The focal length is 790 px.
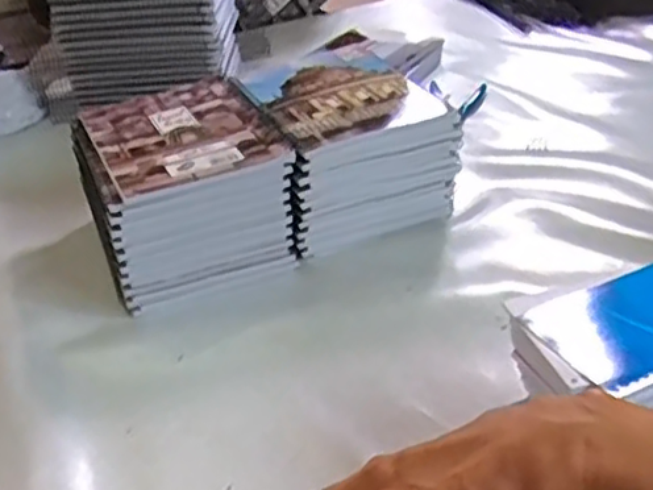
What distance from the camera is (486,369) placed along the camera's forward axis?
59.0 cm

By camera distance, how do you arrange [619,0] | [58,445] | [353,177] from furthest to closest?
[619,0]
[353,177]
[58,445]

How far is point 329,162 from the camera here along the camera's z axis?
2.212 ft

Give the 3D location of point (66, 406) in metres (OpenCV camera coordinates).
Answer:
(-0.192, 0.119, 0.576)

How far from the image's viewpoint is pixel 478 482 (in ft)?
1.036

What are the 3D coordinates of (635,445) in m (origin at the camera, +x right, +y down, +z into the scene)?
(0.119, 0.078, 0.310)

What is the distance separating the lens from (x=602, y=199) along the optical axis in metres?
0.755

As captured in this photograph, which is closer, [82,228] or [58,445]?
[58,445]

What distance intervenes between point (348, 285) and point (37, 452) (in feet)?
0.946

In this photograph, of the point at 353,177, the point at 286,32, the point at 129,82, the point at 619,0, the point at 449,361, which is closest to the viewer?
the point at 449,361

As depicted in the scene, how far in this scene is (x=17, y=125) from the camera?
3.347 ft

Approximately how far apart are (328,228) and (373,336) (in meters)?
0.124

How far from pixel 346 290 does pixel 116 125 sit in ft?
0.887

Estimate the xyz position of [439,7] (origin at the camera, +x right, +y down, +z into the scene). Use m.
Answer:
(0.190, -0.402, 1.345)

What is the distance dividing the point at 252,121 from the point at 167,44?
314 mm

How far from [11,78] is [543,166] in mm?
661

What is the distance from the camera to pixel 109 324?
0.665 m

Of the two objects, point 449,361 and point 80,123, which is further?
point 80,123

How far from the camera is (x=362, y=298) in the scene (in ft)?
2.208

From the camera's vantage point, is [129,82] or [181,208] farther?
[129,82]

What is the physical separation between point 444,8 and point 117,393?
3.190ft

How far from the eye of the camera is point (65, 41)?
980 mm

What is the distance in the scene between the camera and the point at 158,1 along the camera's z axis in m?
0.935
